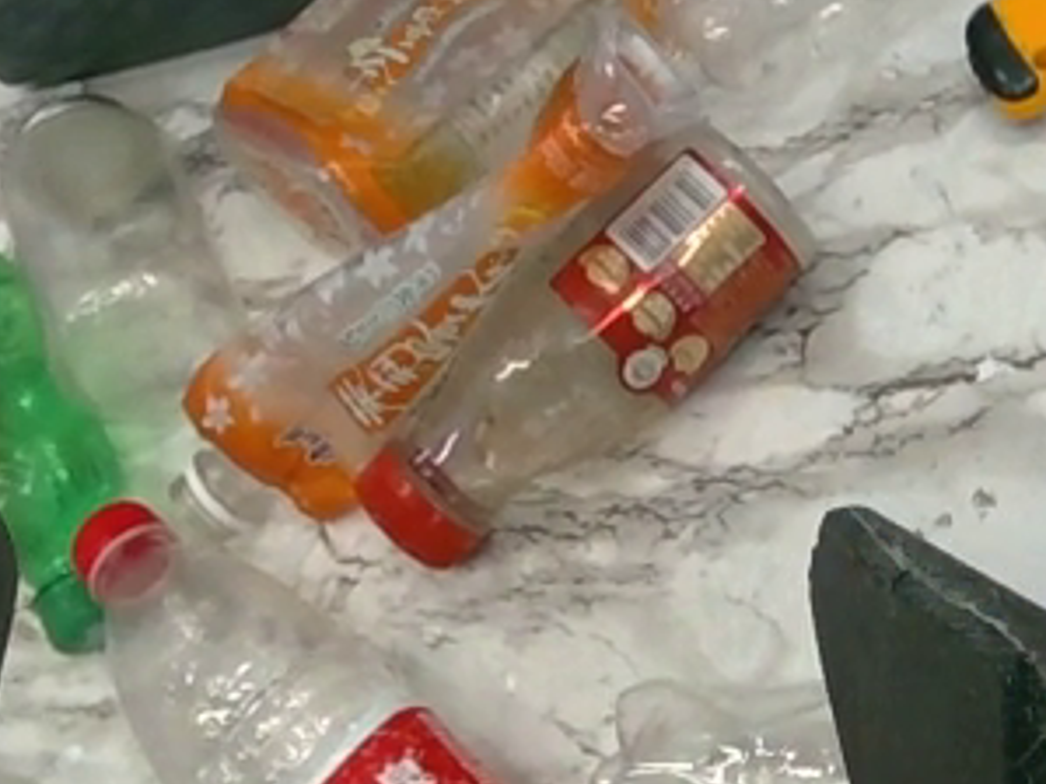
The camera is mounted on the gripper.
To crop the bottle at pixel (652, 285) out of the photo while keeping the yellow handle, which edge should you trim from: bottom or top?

bottom

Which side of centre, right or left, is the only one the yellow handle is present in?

right

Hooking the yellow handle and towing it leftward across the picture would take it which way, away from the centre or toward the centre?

toward the centre

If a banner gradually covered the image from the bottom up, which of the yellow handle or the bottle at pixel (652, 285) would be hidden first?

the bottle

